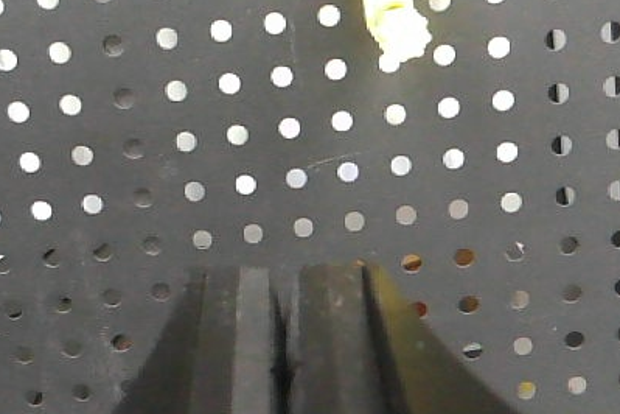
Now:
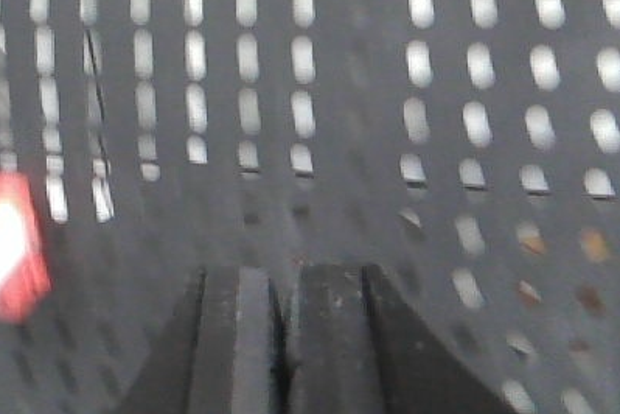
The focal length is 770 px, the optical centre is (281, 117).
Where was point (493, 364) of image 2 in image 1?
out of view
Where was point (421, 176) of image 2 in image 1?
hidden
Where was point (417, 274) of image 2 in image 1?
hidden
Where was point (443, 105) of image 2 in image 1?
[218, 214]
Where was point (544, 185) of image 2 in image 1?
hidden
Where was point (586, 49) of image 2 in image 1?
[322, 151]
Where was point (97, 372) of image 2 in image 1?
out of view
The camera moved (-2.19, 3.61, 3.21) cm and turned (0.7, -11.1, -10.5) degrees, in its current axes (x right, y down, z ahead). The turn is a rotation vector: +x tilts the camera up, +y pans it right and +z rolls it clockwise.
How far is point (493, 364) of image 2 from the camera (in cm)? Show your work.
In image 1: out of view, so can't triangulate
Depth by eye ~ 21.8 cm
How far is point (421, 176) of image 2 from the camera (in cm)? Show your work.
In image 1: hidden, so can't triangulate
Depth by eye ~ 21.2 cm
